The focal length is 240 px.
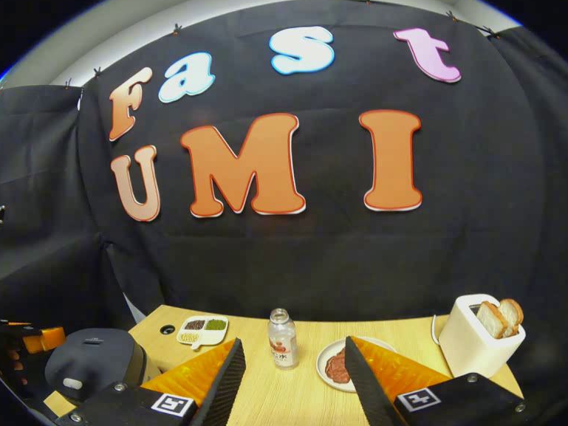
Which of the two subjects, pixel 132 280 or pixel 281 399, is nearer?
pixel 281 399

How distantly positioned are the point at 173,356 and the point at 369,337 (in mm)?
548

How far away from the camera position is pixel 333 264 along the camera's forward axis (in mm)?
658

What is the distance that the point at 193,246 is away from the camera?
0.76 meters

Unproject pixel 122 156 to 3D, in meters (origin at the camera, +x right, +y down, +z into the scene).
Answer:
(-0.625, -0.266, 0.744)

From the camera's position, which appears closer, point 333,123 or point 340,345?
point 340,345

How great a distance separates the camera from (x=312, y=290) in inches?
27.18

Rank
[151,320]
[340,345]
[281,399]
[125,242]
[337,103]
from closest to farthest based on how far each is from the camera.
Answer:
[281,399], [340,345], [337,103], [151,320], [125,242]

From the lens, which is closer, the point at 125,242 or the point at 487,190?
the point at 487,190

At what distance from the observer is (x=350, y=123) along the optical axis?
56.7 cm

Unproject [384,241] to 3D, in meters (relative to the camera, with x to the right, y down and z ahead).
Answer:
(0.279, 0.086, 0.612)

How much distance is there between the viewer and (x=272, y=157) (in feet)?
2.05

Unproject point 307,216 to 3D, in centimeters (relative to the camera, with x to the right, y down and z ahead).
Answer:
(6.5, 1.1, 64.6)

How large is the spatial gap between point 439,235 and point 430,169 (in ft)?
0.70

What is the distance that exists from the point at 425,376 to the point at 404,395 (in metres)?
0.03

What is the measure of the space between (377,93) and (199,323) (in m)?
0.94

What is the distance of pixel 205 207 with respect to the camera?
0.71 meters

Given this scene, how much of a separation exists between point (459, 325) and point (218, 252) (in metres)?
0.73

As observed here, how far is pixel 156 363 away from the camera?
45.2 centimetres

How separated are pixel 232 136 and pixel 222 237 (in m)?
0.35

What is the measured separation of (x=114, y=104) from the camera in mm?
701

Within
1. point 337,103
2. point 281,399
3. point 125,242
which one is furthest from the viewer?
point 125,242

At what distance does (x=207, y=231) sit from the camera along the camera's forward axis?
0.73 meters
